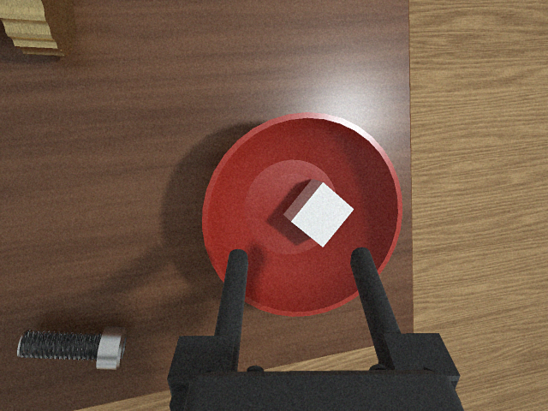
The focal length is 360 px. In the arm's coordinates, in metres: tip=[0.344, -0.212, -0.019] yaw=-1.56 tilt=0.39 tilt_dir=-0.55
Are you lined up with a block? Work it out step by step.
Block: pixel (318, 211)
Going straight down, the gripper lands at: (271, 226)
Gap right in the picture ≈ 0.025 m
Gap up in the picture ≈ 0.013 m
Picture right, in the arm's axes = (cos(yaw), sin(yaw)) = (cos(-1.56), sin(-1.56)) = (0.011, -1.000)
Picture up, in the arm's axes = (-sin(yaw), cos(yaw)) = (1.000, 0.011)
Move = gap right × picture right + gap up × picture up = 0.025 × (0.011, -1.000) + 0.013 × (1.000, 0.011) = (0.013, -0.025) m
Goal = tip + move = (0.344, -0.212) + (0.013, -0.025) = (0.357, -0.237) m
Distance to move = √(0.013² + (-0.025)²) = 0.028 m
Lined up (within 0.02 m)? 0.028 ≥ 0.02, so no
